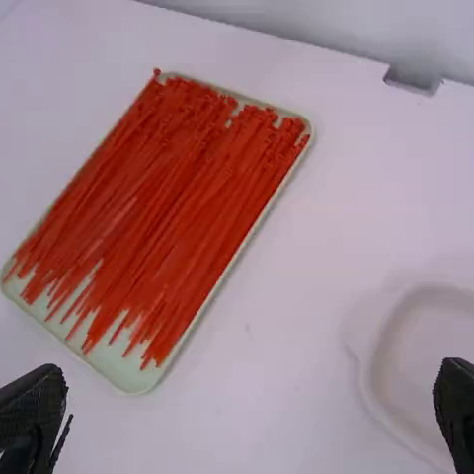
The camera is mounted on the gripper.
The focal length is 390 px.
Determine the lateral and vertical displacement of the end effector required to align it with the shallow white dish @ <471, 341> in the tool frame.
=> Aligning the claw with the shallow white dish @ <471, 341> in the gripper frame takes 20.0 centimeters right and 16.1 centimeters down.
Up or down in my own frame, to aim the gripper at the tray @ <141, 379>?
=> To aim directly at the tray @ <141, 379>, the end effector must shift, in its own frame, down.
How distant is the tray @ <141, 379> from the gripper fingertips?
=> That's about 34.1 centimeters.
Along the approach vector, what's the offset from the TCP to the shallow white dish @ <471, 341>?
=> 20.5 centimeters forward.
